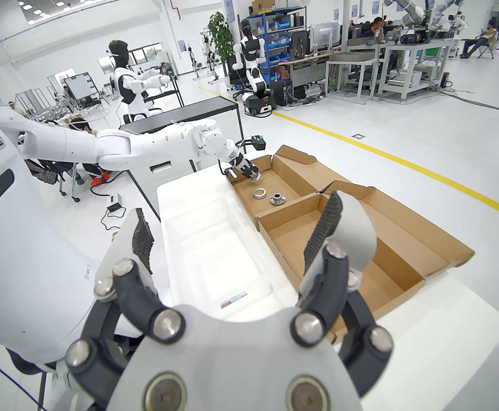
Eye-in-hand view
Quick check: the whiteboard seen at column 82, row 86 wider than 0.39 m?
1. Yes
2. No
1

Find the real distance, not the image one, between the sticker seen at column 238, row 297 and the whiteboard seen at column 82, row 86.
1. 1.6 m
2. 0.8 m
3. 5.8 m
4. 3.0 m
3

